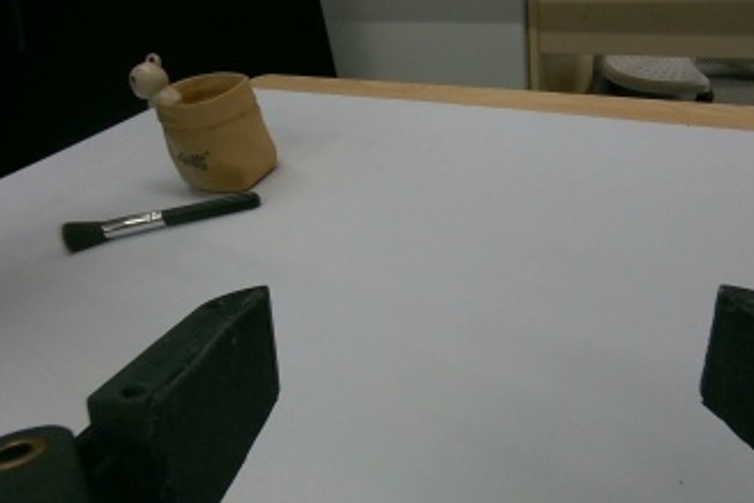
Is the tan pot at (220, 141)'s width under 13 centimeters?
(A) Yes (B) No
A
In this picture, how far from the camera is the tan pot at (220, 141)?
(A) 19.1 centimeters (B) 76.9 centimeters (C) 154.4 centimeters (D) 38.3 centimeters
D
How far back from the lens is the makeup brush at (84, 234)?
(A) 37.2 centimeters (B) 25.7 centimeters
A
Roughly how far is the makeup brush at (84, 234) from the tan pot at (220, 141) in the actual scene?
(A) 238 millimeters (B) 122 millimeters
B
